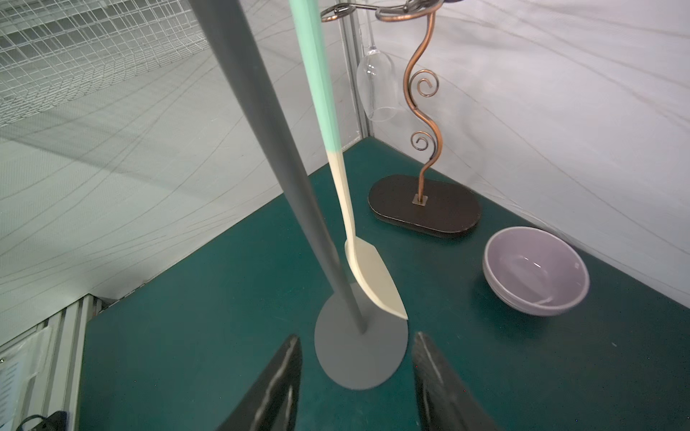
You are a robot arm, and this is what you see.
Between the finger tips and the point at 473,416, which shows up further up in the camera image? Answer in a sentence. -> In the camera image, the finger tips appear further up.
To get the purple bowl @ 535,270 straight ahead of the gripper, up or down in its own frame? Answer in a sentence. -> Shift down.
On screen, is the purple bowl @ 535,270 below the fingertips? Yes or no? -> No.
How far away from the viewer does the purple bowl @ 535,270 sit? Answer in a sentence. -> The depth is 14.2 in.
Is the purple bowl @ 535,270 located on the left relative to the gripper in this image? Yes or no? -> no
